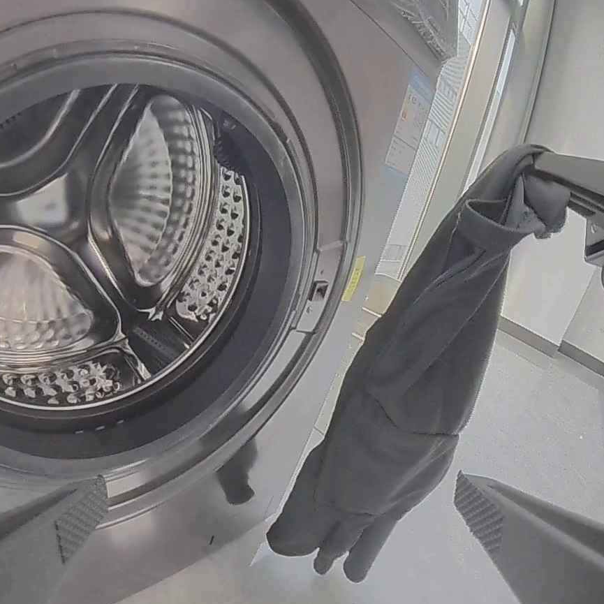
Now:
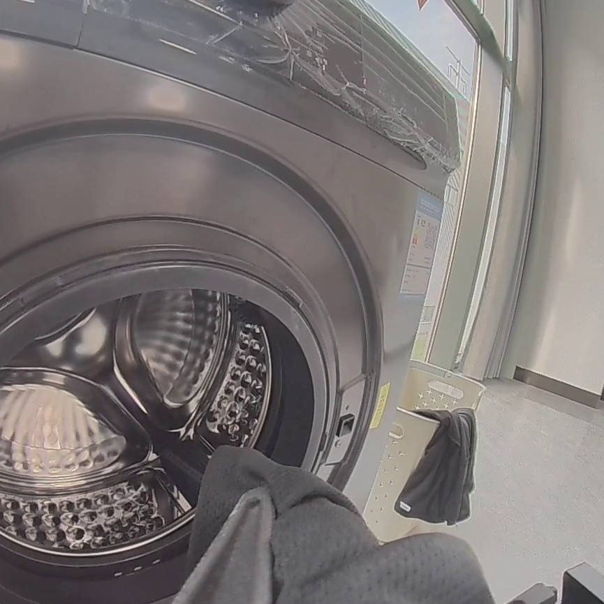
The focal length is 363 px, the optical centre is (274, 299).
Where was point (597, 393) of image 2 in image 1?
[556, 344]
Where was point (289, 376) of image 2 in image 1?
[268, 229]
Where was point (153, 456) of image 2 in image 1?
[120, 335]
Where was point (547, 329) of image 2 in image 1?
[516, 274]
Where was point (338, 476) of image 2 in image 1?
[308, 348]
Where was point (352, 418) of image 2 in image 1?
[325, 285]
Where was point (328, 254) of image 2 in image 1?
[320, 99]
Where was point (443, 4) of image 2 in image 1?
out of view
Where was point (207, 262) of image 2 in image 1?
[202, 70]
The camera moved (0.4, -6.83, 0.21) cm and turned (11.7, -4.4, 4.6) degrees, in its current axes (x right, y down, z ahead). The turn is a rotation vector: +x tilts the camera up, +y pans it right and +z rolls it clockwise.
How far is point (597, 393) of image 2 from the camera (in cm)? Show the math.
Same point in image 1: (556, 344)
Lens distortion: too large to triangulate
Depth ≈ 175.7 cm
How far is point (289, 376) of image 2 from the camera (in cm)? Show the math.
Same point in image 1: (268, 229)
Lens distortion: small
Corrected for the turn = (268, 229) rotated by (-11.7, 4.4, -4.6) degrees = (293, 303)
Parallax in y = 303 − 376 = -73 px
Pixels from centre = 303 − 299 = 4 px
Depth = (focal length × move down − pixels from centre × move ahead) ÷ parallax = (363 × (-6.83) − 4 × 0.21) ÷ (-73) = (-2479.29 − 0.84) ÷ (-73) = -2480.13 ÷ (-73) = 34.0 cm
